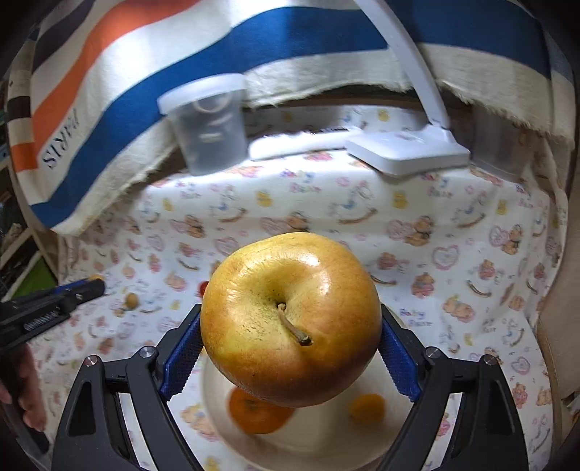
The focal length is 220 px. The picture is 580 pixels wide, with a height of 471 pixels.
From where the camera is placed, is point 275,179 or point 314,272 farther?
point 275,179

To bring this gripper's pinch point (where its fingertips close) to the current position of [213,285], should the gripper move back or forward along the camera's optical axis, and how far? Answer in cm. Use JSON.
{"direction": "back", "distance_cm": 3.9}

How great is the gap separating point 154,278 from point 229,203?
0.678 ft

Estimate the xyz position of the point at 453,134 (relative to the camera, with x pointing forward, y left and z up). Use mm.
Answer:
(220, -228, 153)

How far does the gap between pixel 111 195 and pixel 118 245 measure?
0.150m

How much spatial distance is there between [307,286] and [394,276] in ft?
0.643

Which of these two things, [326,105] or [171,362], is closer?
[171,362]

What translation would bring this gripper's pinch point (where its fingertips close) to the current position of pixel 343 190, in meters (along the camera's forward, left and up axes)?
(0.068, -0.048, 0.086)

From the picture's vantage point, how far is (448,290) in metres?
0.216

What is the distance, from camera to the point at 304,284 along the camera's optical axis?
84 mm

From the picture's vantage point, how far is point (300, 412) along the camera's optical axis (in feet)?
0.490

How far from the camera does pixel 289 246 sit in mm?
94

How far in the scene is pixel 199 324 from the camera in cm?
9.6

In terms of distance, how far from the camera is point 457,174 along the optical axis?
165 millimetres

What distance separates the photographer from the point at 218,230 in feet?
0.856

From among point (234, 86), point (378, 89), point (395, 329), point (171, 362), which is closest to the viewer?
point (171, 362)

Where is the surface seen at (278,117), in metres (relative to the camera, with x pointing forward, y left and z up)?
(0.278, 0.016, 0.178)

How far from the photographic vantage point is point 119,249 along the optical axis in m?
0.338

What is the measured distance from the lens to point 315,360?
6.8 cm

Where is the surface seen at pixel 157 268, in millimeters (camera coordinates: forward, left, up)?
(322, 222, -40)

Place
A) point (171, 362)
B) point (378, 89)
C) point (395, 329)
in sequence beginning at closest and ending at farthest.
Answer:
point (171, 362)
point (395, 329)
point (378, 89)

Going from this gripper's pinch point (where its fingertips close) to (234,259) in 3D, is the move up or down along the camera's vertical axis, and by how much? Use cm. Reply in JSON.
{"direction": "up", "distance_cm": 3.0}

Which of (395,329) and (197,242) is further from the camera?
(197,242)

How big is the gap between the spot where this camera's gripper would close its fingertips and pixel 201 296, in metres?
0.180

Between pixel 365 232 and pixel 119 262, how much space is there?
44.1 cm

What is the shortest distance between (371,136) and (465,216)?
129 millimetres

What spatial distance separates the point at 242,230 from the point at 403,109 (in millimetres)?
262
